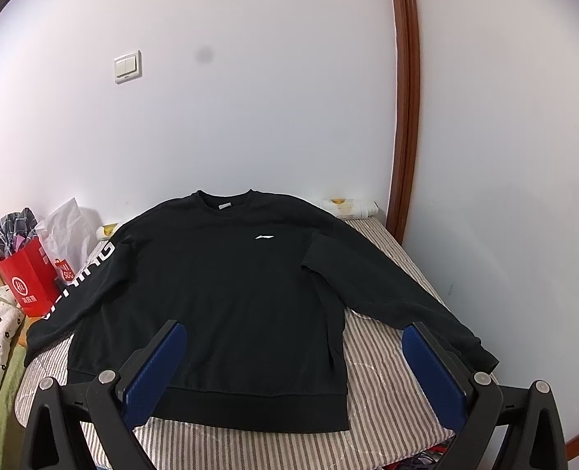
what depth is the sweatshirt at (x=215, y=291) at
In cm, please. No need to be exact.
48
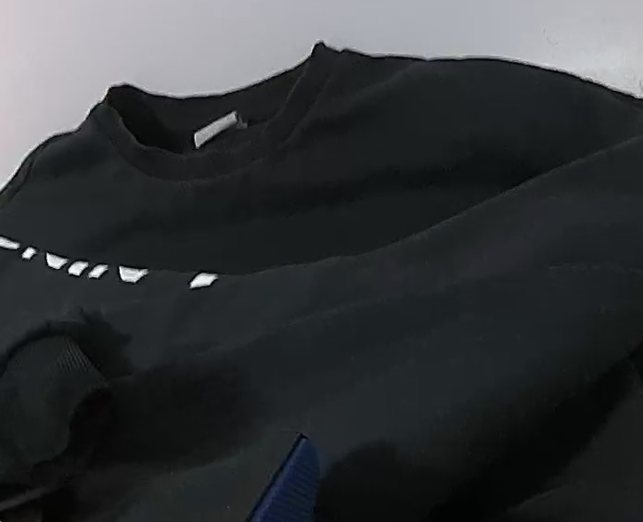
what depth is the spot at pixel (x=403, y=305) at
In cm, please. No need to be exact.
18
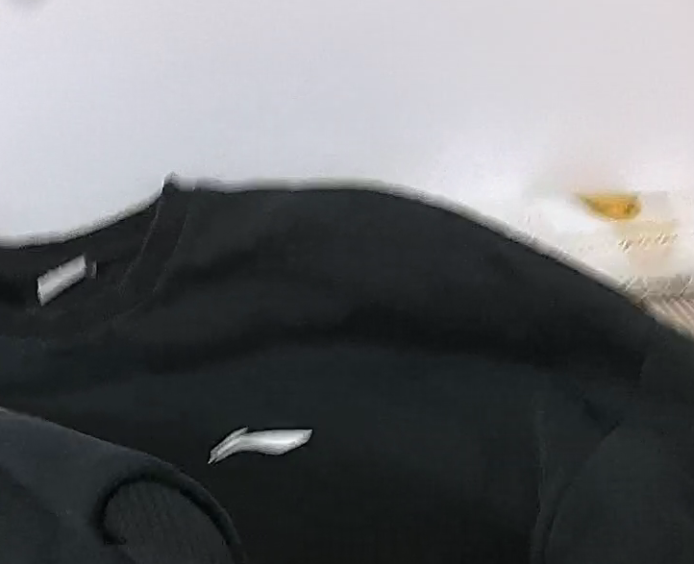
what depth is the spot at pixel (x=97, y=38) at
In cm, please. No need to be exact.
30
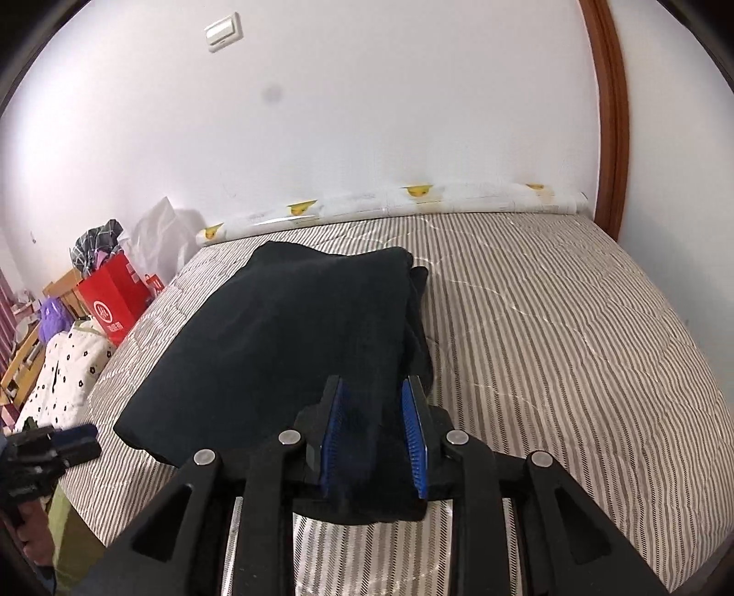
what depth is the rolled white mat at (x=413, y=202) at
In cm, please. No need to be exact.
52
